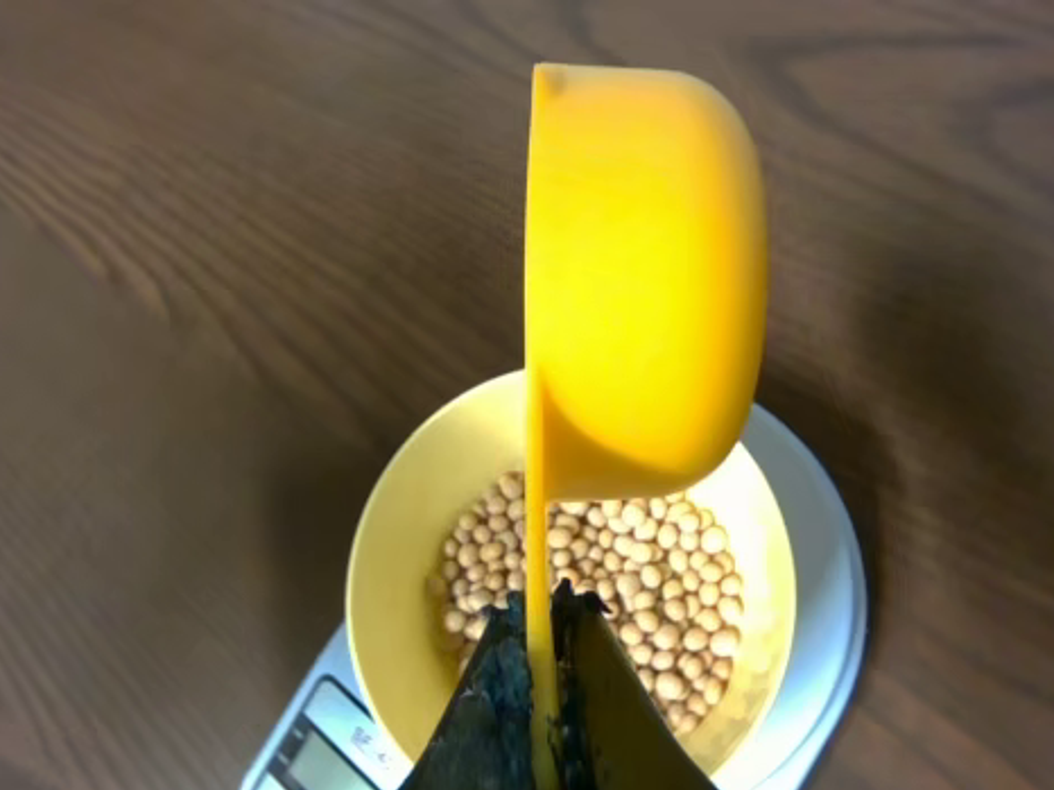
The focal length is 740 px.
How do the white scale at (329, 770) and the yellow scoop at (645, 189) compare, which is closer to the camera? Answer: The yellow scoop
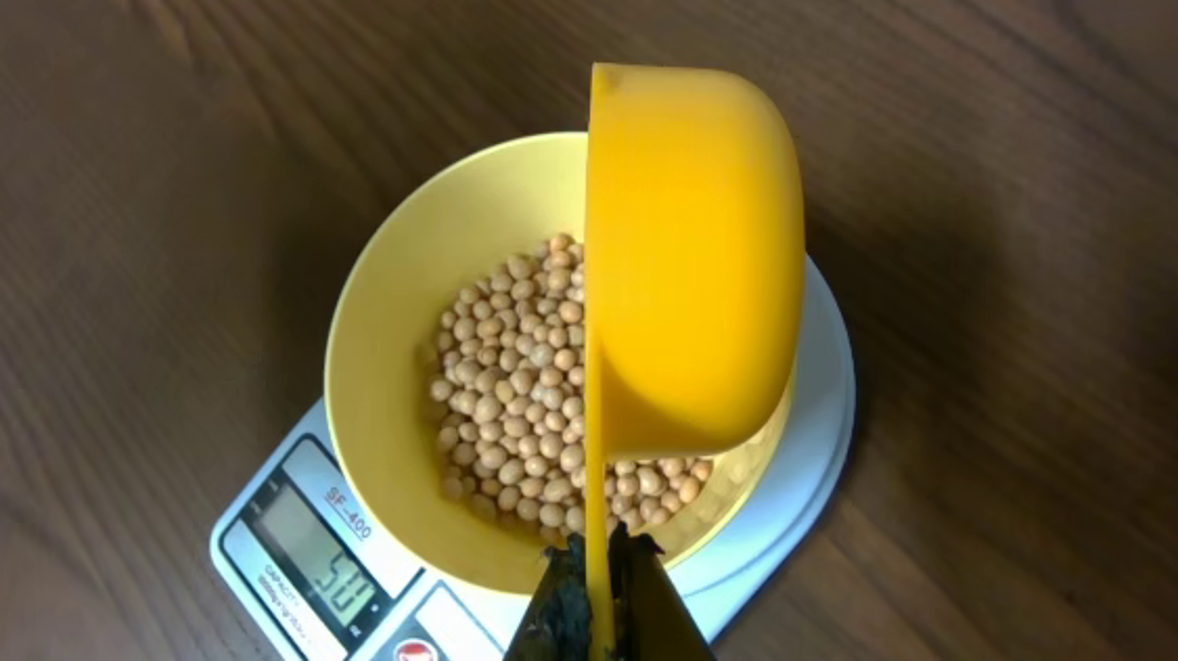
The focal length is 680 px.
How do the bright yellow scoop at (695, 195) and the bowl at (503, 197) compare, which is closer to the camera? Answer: The bright yellow scoop
